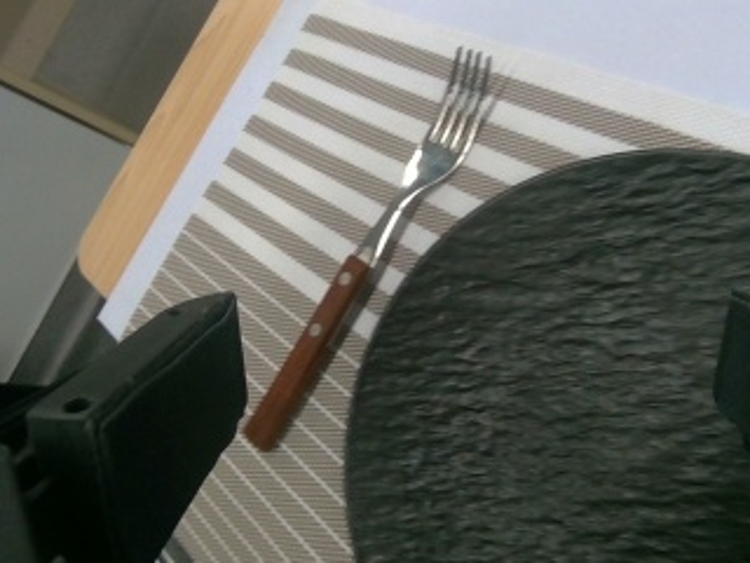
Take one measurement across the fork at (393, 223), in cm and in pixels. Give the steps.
Real size ≈ 20.9 cm
Opposite edges: (266, 449), (487, 57)
Size in the image = sqrt((487 - 266)^2 + (449 - 57)^2) = 450 px
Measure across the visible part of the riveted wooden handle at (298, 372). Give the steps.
Real size ≈ 9.6 cm
Opposite edges: (256, 443), (364, 262)
Size in the image = sqrt((364 - 256)^2 + (443 - 262)^2) = 211 px
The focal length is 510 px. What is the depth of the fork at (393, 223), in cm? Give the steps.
Distance from the camera = focal length * real size / size in the image = 510 * 20.9 / 450 = 23.7 cm
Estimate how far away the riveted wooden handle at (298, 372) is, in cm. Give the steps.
Distance from the camera = focal length * real size / size in the image = 510 * 9.6 / 211 = 23.2 cm
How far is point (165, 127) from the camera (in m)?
0.363
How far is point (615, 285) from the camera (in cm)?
17.9
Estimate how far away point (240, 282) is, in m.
0.270
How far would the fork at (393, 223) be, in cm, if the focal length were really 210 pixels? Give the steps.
Distance from the camera = focal length * real size / size in the image = 210 * 20.9 / 450 = 9.8 cm
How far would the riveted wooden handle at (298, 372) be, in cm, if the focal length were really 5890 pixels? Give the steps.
Distance from the camera = focal length * real size / size in the image = 5890 * 9.6 / 211 = 268.0 cm
